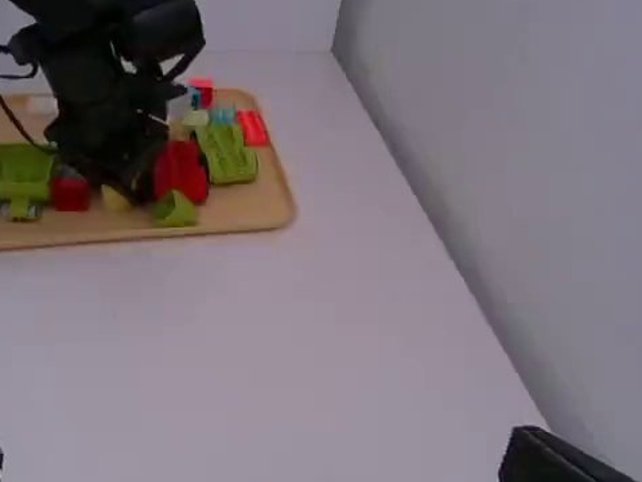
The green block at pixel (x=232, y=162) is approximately 0.049m in width.
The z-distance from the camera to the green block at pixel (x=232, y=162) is 0.593m.
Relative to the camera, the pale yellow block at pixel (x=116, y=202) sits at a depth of 0.549m.
